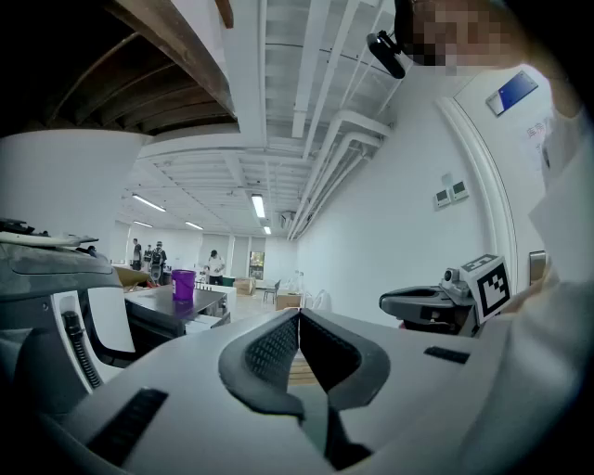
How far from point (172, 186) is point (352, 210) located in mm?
3567

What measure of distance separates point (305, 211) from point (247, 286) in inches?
135.66

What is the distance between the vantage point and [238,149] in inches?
54.53

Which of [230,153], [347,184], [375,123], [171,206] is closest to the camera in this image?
[375,123]

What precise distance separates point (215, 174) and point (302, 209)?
1.830 m

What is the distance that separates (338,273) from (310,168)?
168.6cm

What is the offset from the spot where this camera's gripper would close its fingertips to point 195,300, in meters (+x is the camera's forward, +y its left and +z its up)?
(0.623, 0.652, -0.339)

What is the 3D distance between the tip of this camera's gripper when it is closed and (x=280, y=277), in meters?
4.676

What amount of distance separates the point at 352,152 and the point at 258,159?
4.370ft

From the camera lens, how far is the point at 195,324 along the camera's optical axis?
1.712 feet

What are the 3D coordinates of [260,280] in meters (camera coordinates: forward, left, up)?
(4.538, 1.224, -1.423)

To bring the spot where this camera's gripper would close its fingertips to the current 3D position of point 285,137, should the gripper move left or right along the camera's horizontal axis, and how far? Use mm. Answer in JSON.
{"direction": "left", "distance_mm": 128}

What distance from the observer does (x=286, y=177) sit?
2388mm

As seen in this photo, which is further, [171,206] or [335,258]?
[171,206]

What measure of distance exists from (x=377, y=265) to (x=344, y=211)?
1006 mm

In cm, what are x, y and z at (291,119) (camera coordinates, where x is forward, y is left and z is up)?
(123.1, 4.9, 129.1)

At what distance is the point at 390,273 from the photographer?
1.001 m

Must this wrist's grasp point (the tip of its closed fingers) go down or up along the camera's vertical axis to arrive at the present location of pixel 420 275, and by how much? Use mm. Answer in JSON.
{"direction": "down", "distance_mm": 181}

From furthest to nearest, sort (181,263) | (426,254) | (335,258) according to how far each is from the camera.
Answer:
(181,263)
(335,258)
(426,254)

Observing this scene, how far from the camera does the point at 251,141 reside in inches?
51.44

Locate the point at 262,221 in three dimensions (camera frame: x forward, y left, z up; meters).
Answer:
(4.328, 1.087, 0.556)

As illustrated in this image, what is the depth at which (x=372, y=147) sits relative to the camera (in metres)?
1.202

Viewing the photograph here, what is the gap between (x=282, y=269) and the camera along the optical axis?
4642 millimetres

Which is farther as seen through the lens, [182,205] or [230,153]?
[182,205]

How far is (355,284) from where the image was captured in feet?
4.946

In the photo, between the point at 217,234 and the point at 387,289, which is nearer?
the point at 387,289

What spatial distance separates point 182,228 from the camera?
14.407ft
